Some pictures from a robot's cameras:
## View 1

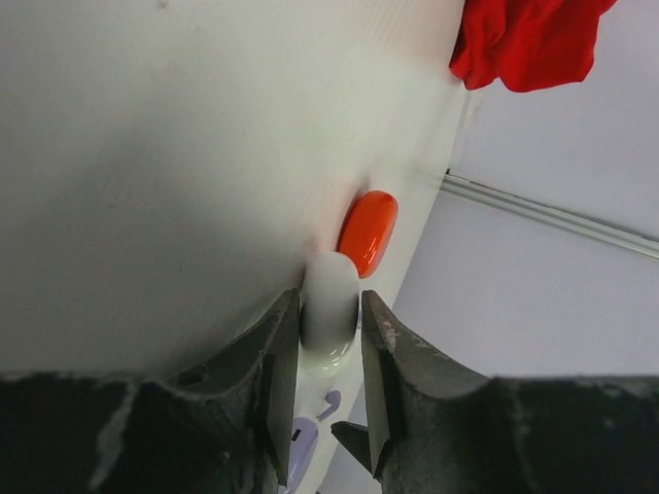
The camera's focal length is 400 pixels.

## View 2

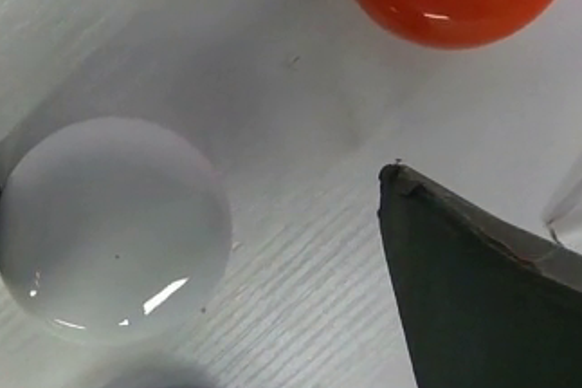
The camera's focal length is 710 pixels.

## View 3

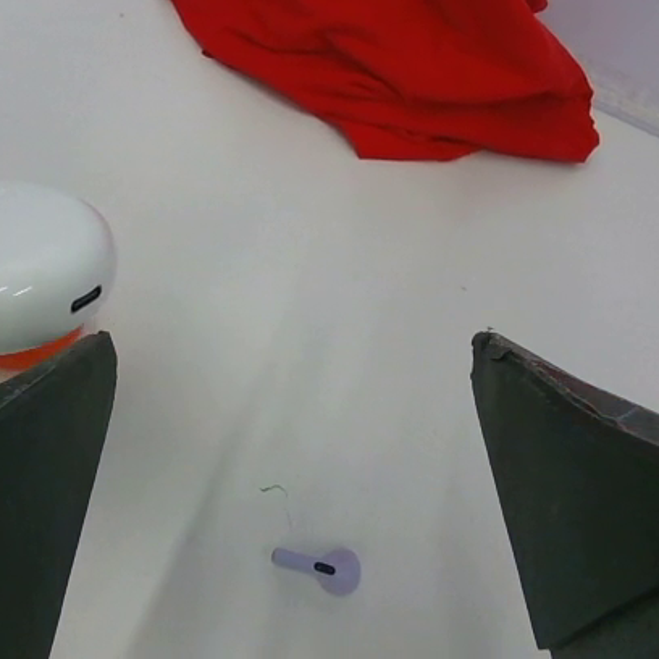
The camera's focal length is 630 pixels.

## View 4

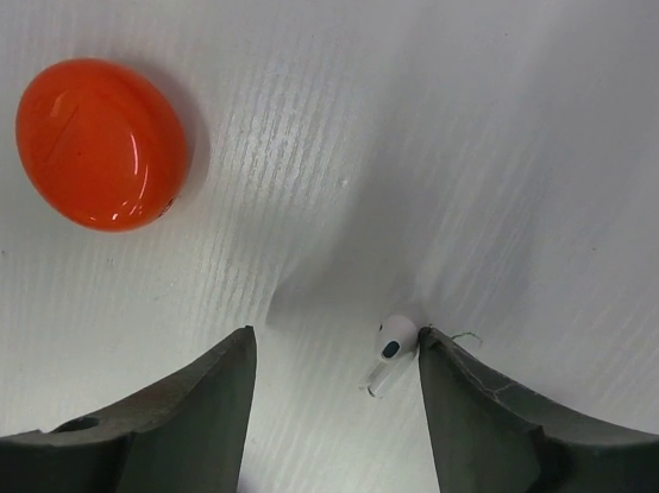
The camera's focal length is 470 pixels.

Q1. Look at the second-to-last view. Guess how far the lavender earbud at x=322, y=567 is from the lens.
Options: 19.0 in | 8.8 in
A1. 8.8 in

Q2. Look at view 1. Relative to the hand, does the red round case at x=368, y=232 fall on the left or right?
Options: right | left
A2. right

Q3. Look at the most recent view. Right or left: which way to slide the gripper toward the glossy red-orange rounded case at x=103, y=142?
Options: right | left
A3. left

